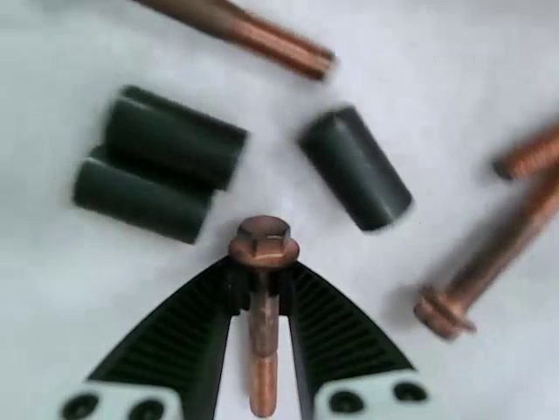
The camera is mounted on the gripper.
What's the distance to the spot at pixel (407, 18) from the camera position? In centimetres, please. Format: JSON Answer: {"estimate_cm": 10.9}
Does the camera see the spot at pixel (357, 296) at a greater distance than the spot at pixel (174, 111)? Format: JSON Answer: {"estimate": true}
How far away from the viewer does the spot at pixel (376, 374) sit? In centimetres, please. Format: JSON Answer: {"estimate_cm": 8.1}
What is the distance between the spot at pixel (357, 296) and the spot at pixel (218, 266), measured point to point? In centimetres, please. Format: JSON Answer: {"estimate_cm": 4.8}
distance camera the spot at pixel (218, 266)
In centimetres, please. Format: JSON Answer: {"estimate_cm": 12.2}
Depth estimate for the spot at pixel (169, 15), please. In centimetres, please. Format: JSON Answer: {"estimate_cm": 9.8}
